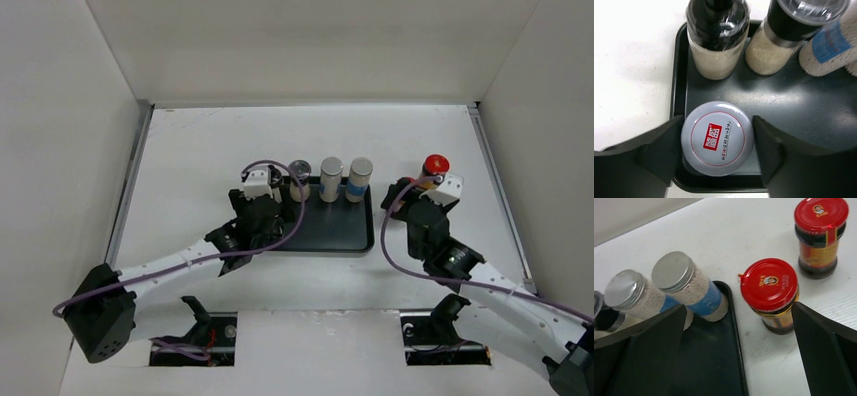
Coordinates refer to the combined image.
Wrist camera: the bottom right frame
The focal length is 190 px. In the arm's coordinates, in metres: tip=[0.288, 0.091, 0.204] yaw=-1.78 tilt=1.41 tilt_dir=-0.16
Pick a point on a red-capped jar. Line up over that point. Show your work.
Red-capped jar: pixel (770, 284)
Going straight down, the gripper lands at: (778, 350)
Error right in the picture ≈ 0.019 m (measured in the arm's xy plane; from this camera angle, the point appears left of the landing spot)
Error up in the picture ≈ 0.045 m
Picture right, in the arm's axes = (cos(yaw), sin(yaw)) = (cos(-1.78), sin(-1.78)) = (-0.208, -0.978)
Picture up, in the arm's axes = (-sin(yaw), cos(yaw)) = (0.978, -0.208)
Move = error right × picture right + error up × picture up = 0.019 × (-0.208, -0.978) + 0.045 × (0.978, -0.208) = (0.040, -0.028) m
Target = tip + move = (0.288, 0.091) + (0.040, -0.028) = (0.328, 0.063) m
Length of the move = √(0.040² + (-0.028)²) = 0.049 m
Lined up to begin with (within 0.02 m)? 0.049 ≥ 0.02, so no
